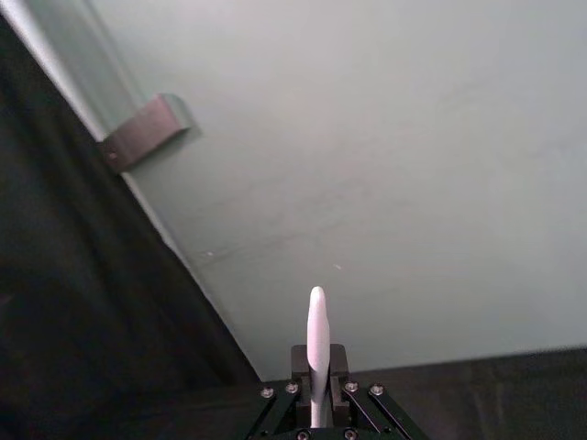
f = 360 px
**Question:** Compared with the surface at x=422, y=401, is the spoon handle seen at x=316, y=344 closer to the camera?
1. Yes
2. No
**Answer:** 1. Yes

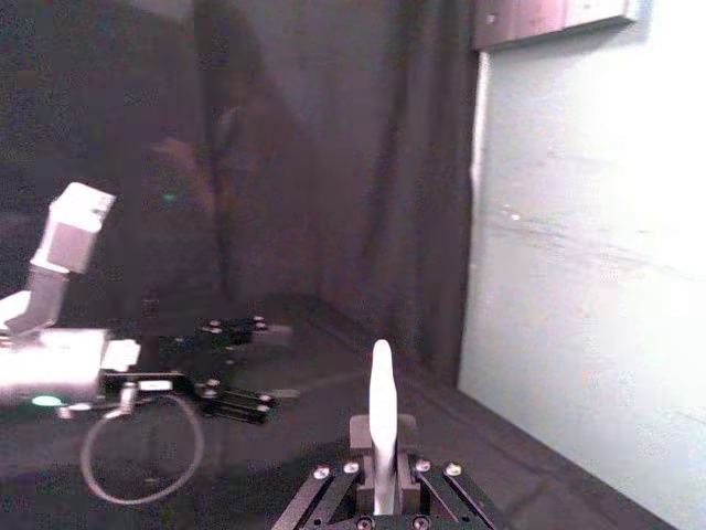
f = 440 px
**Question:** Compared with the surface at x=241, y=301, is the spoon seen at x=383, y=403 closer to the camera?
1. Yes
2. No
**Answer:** 1. Yes

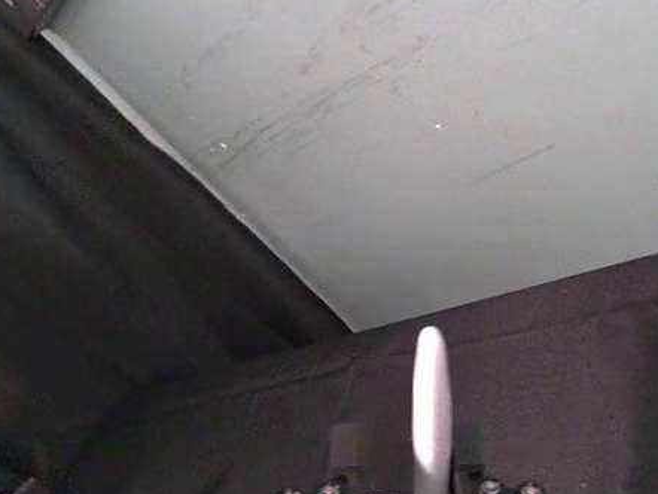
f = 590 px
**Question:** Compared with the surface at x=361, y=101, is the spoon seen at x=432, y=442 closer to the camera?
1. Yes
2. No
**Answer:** 1. Yes

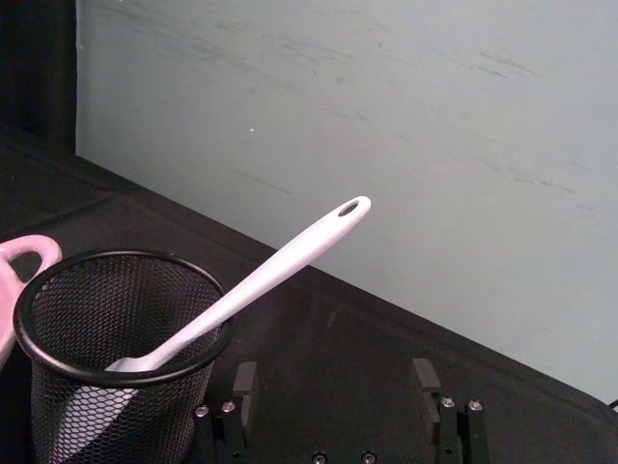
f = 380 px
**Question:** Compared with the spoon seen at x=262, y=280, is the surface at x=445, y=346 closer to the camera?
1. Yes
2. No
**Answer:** 2. No

